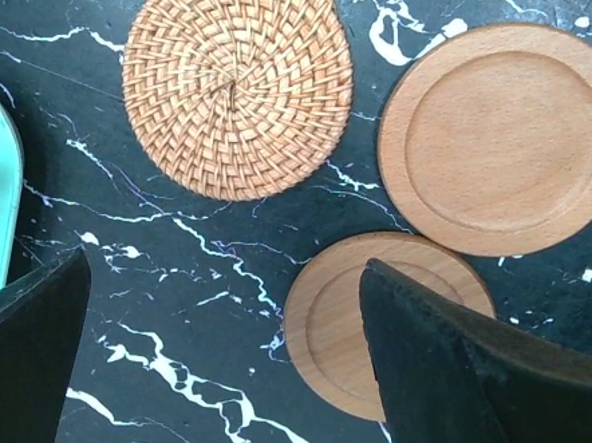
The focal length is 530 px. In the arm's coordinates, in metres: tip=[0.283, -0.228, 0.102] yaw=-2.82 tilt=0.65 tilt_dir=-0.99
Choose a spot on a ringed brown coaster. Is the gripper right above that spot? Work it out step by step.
Ringed brown coaster: pixel (239, 70)
Spot straight below the gripper: (260, 201)
Offset right in the image ≈ -0.009 m
Offset up in the image ≈ 0.055 m
Image right, in the arm's axes = (cos(yaw), sin(yaw)) = (cos(-2.82), sin(-2.82)) = (-0.949, -0.316)
Image up, in the arm's axes = (-sin(yaw), cos(yaw)) = (0.316, -0.949)
Move = offset right * image right + offset up * image up = -0.009 * (-0.949, -0.316) + 0.055 * (0.316, -0.949) = (0.026, -0.049) m
New position = tip + move = (0.283, -0.228) + (0.026, -0.049) = (0.309, -0.277) m
Distance to move = sqrt(0.026^2 + (-0.049)^2) = 0.055 m
Lined up (within 0.02 m)? 0.055 >= 0.02, so no
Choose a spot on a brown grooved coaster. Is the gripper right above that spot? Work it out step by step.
Brown grooved coaster: pixel (509, 125)
Spot straight below the gripper: (260, 201)
Offset right in the image ≈ 0.095 m
Offset up in the image ≈ 0.035 m
Image right, in the arm's axes = (cos(yaw), sin(yaw)) = (cos(-2.82), sin(-2.82)) = (-0.949, -0.316)
Image up, in the arm's axes = (-sin(yaw), cos(yaw)) = (0.316, -0.949)
Move = offset right * image right + offset up * image up = 0.095 * (-0.949, -0.316) + 0.035 * (0.316, -0.949) = (-0.079, -0.063) m
New position = tip + move = (0.283, -0.228) + (-0.079, -0.063) = (0.204, -0.291) m
Distance to move = sqrt((-0.079)^2 + (-0.063)^2) = 0.101 m
Lined up (within 0.02 m)? 0.101 >= 0.02, so no
